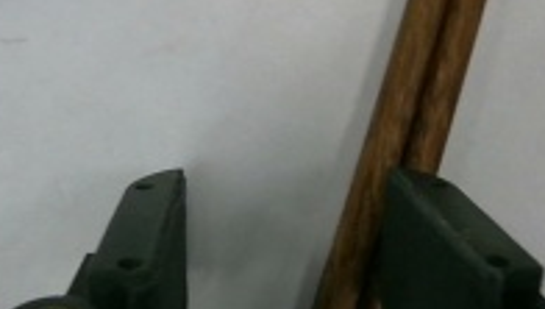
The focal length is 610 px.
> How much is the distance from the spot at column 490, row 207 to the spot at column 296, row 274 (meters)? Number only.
0.040
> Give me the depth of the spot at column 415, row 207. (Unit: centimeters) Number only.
8.6
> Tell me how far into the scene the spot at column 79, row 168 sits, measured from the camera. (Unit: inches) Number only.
4.4
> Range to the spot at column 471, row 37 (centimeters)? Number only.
11.4
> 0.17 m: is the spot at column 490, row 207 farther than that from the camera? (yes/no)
no
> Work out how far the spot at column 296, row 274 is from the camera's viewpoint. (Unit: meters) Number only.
0.116
